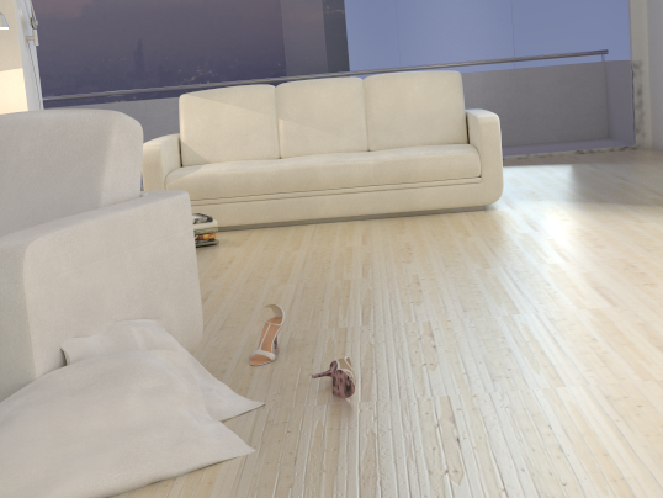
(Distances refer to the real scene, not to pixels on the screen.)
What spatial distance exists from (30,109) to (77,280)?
4674 millimetres

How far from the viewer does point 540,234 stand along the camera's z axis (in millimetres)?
5524

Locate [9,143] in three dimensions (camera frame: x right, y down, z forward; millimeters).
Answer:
(-977, -320, 3322)

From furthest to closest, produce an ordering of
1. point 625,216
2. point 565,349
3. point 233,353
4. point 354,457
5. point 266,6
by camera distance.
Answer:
point 266,6, point 625,216, point 233,353, point 565,349, point 354,457

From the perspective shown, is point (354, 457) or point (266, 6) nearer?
point (354, 457)

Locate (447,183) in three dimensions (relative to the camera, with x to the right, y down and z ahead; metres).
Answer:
(0.70, -0.39, 6.53)

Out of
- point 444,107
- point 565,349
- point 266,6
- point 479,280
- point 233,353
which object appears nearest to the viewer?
point 565,349

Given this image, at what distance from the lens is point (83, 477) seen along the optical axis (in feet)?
7.99

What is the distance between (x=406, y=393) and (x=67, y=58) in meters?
11.8

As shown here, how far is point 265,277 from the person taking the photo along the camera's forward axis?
196 inches

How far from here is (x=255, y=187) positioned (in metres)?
6.56

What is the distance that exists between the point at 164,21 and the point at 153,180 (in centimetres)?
873

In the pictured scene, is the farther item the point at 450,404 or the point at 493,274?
the point at 493,274

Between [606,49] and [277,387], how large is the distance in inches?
279

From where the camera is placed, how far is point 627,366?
3.13 metres

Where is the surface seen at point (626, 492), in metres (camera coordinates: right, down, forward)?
(0.61, 0.50, 2.25)

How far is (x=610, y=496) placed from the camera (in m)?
2.23

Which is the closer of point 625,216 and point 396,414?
point 396,414

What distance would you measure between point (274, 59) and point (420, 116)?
9236 millimetres

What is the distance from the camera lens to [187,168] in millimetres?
6818

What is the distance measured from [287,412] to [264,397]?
0.17 meters

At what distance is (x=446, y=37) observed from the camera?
31.2 ft

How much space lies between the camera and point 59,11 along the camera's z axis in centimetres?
1388
